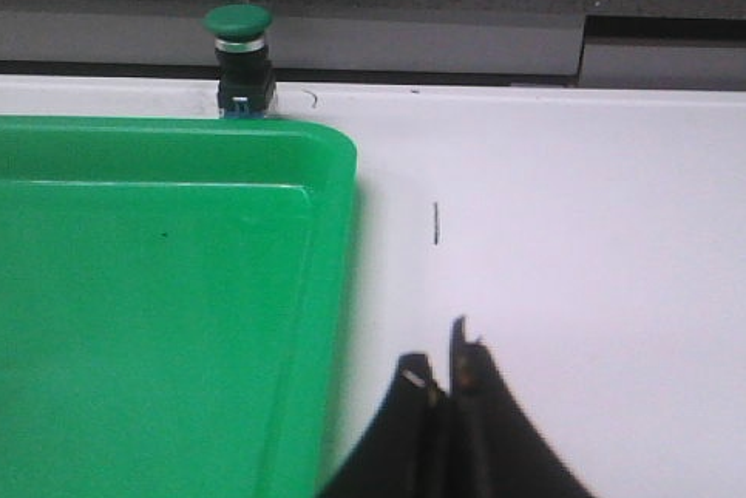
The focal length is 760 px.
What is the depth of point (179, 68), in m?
0.536
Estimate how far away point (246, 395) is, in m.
0.296
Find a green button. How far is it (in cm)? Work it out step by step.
Location: (237, 23)
Endpoints: (204, 23), (269, 23)
Span in pixels = 269 - 204 = 65 px
Physical span ~ 3.5 cm
Depth = focal length * physical span / span in pixels = 760 * 3.5 / 65 = 40.9 cm
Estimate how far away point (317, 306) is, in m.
0.303
